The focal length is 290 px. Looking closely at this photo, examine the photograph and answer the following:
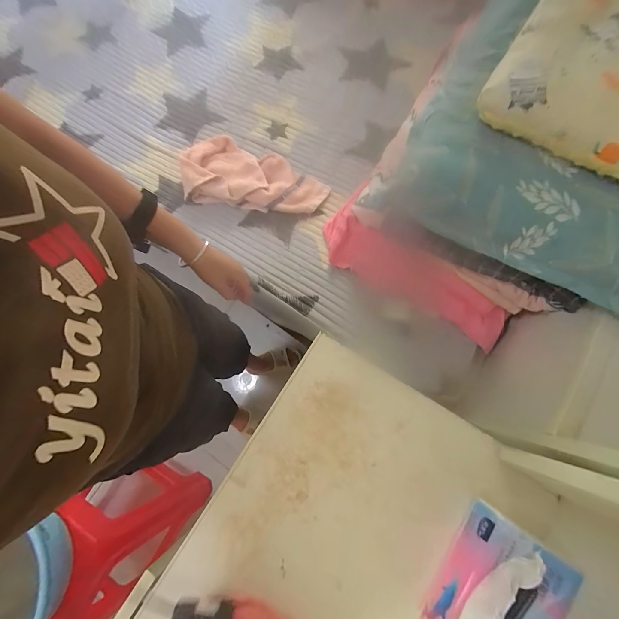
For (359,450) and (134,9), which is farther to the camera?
(134,9)

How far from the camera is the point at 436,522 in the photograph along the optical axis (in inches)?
14.49

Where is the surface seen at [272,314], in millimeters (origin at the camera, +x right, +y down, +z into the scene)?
(-89, 11, 701)

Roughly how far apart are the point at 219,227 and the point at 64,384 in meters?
0.670

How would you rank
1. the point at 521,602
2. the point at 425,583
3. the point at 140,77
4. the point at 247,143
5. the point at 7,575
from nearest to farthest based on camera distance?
the point at 521,602 → the point at 425,583 → the point at 7,575 → the point at 247,143 → the point at 140,77

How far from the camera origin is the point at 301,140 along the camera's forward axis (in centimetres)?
94.1

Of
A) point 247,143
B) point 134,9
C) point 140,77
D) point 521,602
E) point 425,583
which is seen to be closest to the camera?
point 521,602

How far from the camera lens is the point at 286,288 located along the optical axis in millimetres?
695

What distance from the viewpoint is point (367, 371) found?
1.464ft

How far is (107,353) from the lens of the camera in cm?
18.2

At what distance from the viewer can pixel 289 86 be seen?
1.098 metres

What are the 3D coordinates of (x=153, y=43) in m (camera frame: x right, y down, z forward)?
(-0.606, -1.030, 1.118)

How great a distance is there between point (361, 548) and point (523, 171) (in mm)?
555

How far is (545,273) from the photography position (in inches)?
17.16

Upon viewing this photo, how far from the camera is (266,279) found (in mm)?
703

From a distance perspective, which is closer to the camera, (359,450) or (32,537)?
(359,450)

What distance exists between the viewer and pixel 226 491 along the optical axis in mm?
423

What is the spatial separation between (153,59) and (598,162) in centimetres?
143.4

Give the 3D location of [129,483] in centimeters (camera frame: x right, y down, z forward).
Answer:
(-82.5, 80.2, 132.6)

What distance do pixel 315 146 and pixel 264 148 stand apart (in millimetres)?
163

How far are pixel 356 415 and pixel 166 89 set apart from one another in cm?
124.8

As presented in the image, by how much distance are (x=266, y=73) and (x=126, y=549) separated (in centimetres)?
159.6

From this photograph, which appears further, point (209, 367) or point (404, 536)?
point (209, 367)
